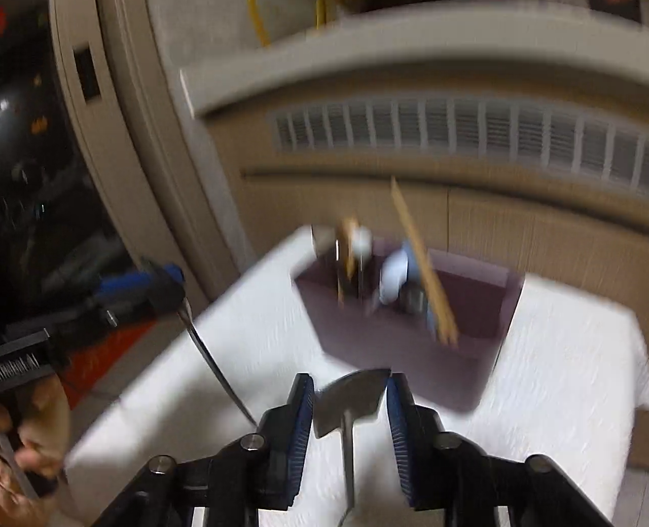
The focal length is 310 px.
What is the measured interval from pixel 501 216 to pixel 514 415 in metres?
0.239

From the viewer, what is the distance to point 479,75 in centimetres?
26.2

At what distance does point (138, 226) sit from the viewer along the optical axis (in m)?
0.619

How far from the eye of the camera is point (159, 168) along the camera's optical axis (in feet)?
1.882

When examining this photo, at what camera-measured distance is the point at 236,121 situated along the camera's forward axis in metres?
0.553

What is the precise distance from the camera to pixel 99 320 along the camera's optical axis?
119 mm

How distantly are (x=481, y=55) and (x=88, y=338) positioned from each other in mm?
389

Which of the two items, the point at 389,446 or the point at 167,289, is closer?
the point at 167,289

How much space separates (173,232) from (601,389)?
2.747 ft

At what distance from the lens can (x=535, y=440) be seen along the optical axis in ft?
0.612

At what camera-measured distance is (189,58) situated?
0.522 m

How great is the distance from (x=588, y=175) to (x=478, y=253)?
0.627 ft

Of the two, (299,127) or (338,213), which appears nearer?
(299,127)

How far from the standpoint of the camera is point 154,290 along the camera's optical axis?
0.136 metres

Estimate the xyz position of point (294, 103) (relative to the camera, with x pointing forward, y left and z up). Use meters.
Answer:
(0.444, 0.051, 0.253)

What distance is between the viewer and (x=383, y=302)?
26.3 centimetres

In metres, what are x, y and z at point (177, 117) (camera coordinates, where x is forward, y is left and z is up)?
(0.553, 0.310, 0.312)

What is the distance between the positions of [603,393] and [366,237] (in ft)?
0.940

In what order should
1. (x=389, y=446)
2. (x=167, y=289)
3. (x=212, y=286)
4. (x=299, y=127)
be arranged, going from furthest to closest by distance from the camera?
1. (x=212, y=286)
2. (x=299, y=127)
3. (x=389, y=446)
4. (x=167, y=289)

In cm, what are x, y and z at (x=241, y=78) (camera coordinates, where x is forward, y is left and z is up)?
(44.0, 14.1, 31.0)

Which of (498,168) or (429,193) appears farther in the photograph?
(429,193)

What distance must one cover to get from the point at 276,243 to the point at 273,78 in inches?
14.97

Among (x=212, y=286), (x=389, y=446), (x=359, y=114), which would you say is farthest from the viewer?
(x=212, y=286)
